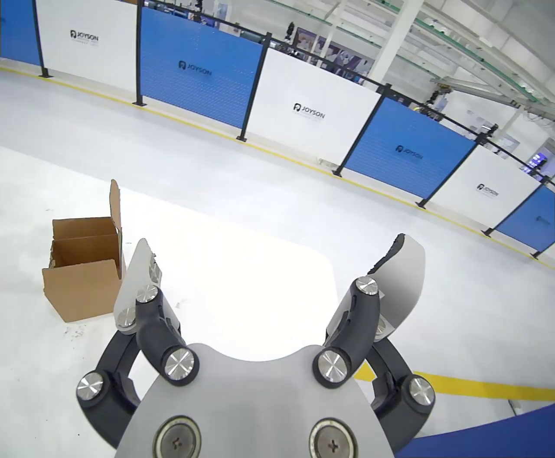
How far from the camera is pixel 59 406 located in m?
0.20

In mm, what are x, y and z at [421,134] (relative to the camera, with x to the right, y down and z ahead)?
(1872, -1102, 2435)

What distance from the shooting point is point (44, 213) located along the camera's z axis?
0.37 m

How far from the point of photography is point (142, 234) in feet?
1.34

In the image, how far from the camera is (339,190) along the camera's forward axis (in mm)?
2601

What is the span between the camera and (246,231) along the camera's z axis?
504 mm

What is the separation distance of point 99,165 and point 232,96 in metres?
1.52

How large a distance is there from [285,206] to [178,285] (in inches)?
63.08

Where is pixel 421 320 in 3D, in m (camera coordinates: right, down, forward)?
(1.073, 0.688, 1.406)

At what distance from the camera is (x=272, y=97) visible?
225.9 cm

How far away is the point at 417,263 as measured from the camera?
8.8 centimetres

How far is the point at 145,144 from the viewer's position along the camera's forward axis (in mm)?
1886

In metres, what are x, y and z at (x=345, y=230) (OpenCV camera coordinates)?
(0.706, 0.064, 1.944)

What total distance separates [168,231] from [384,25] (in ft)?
15.91

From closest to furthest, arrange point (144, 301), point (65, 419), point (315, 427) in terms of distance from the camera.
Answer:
point (315, 427) → point (144, 301) → point (65, 419)

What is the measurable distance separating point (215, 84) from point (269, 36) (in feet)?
2.39

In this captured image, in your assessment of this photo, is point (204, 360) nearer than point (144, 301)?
Yes

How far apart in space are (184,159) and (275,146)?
47.22 inches

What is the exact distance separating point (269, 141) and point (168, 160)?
4.187ft

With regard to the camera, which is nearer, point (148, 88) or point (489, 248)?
point (148, 88)

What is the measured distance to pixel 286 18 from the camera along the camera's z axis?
3381 millimetres

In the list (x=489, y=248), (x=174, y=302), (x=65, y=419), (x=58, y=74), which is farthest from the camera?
(x=489, y=248)

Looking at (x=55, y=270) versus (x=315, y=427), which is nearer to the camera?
(x=315, y=427)
